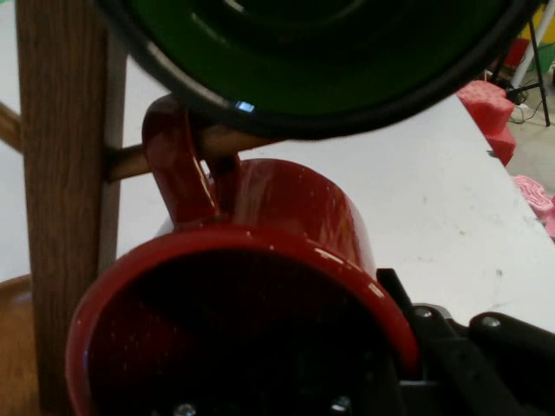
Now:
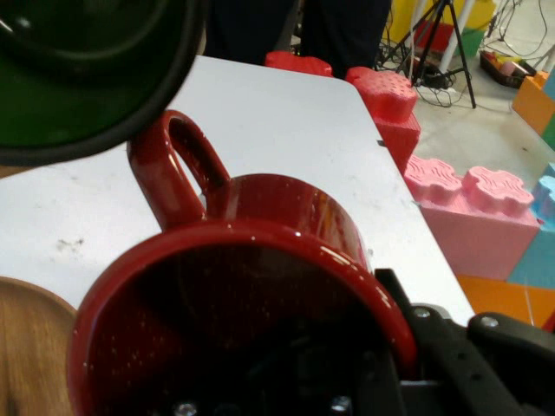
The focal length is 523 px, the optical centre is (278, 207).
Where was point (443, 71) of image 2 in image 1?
[515, 86]
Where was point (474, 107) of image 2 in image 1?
[548, 125]
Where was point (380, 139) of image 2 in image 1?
[489, 149]
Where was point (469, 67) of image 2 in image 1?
[544, 82]
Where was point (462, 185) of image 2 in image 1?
[553, 206]
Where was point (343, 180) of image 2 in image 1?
[458, 191]
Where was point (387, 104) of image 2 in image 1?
[481, 114]
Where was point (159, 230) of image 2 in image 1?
hidden
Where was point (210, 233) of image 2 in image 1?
moved
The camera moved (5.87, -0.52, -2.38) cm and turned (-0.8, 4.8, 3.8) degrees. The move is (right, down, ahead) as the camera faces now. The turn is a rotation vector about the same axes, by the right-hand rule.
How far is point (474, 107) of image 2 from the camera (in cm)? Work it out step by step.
Same point in image 1: (548, 125)
Lens distortion: small
Corrected for the turn = (548, 125) rotated by (0.8, -4.8, -3.8) degrees = (489, 105)
Parallax in x = 489 − 474 = 15 px
Pixels from centre = 489 − 278 = 211 px
Depth = (focal length × move right − pixels from centre × move ahead) / parallax = (523 × 5.87 − 211 × (-2.38)) / 15 = (3070.01 − (-502.18)) / 15 = 3572.19 / 15 = 238.1 cm
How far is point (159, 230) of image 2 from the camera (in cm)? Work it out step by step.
Same point in image 1: hidden, so can't triangulate
Estimated depth ≈ 40.8 cm
